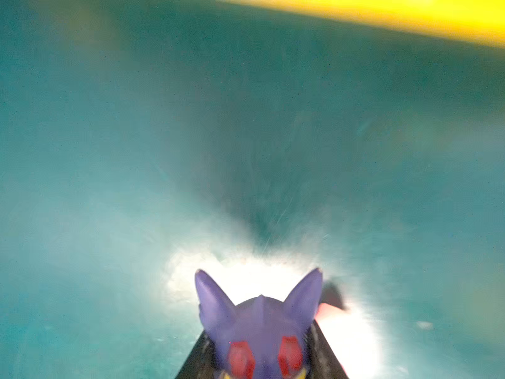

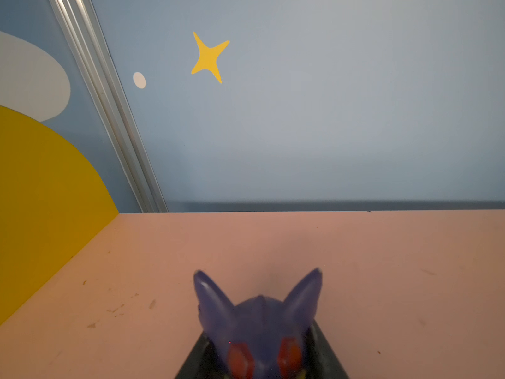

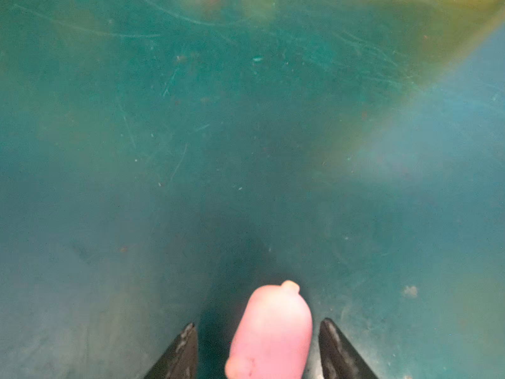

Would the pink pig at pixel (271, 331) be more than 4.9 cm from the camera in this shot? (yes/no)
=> Yes
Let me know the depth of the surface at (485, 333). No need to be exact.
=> 10 cm
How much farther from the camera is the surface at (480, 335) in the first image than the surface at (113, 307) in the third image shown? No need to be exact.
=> 5 cm
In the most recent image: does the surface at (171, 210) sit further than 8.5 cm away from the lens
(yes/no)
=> Yes
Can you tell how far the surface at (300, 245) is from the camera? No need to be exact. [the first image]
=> 16 cm
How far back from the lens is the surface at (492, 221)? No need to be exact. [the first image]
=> 15 cm
